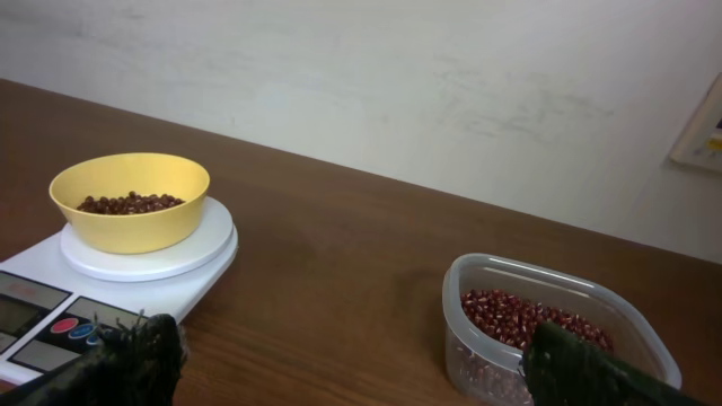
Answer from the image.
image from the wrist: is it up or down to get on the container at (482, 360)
down
